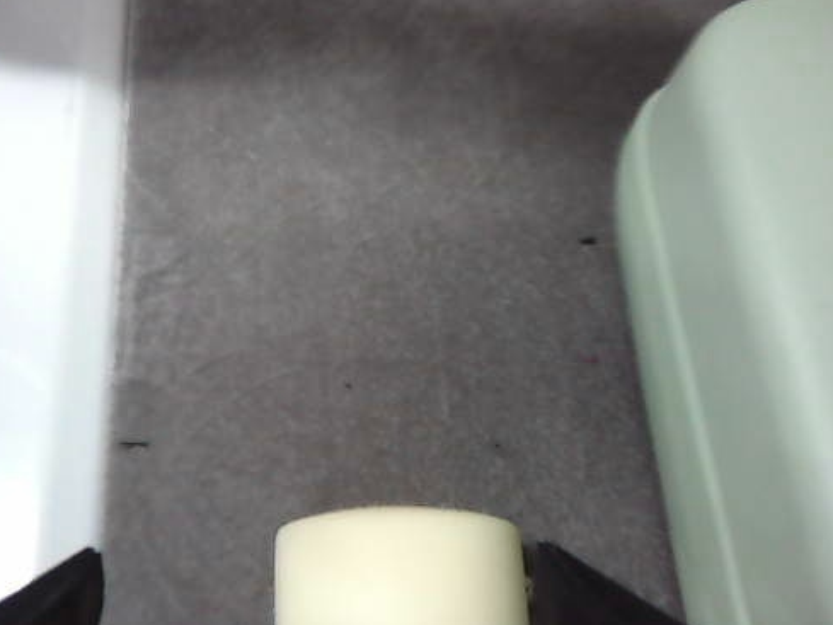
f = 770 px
Drawing a vertical line through the griddle, how many of the smooth cream-white loaf-shaped bun and the griddle lie strictly to its right in the picture: one or none? None
To extend this photo's scene beyond the griddle, continuing away from the gripper, should I add canvas on the right or left edge? Right
